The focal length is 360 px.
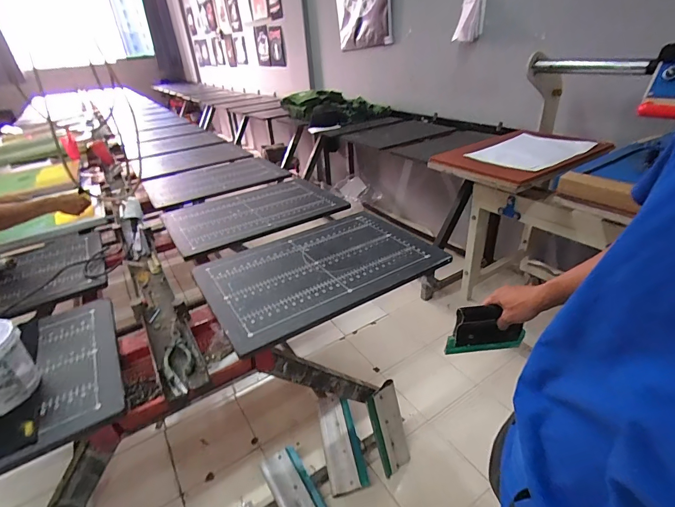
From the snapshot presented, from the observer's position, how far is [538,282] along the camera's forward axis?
2319mm

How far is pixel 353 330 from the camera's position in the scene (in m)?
2.057

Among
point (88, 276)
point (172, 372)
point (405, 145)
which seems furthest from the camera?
point (405, 145)

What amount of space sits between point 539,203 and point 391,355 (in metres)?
1.126

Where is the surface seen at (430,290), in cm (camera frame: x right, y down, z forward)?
(56.7, 22.4, 220.3)

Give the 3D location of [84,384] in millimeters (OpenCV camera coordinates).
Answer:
(-474, 244, 679)

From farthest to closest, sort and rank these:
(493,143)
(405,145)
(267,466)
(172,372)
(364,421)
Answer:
(405,145) → (493,143) → (364,421) → (267,466) → (172,372)

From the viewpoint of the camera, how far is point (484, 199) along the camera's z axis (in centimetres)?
165.3

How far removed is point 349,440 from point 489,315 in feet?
3.054

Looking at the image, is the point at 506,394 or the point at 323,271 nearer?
the point at 323,271

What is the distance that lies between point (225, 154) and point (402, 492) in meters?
1.964

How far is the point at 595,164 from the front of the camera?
1.120m

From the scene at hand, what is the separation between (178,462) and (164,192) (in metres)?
1.197

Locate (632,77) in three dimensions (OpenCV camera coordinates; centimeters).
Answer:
(133.3, -79.5, 163.9)

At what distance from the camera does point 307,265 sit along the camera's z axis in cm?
99.2

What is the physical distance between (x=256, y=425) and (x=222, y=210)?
95.0 cm

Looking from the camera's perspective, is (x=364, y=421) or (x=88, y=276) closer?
(x=88, y=276)

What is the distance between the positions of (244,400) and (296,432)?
1.105 ft

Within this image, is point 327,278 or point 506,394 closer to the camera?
point 327,278

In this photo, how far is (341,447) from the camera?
1351 mm

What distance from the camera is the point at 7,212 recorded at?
132.6cm

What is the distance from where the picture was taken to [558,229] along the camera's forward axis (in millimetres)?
1338

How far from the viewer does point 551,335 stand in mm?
389
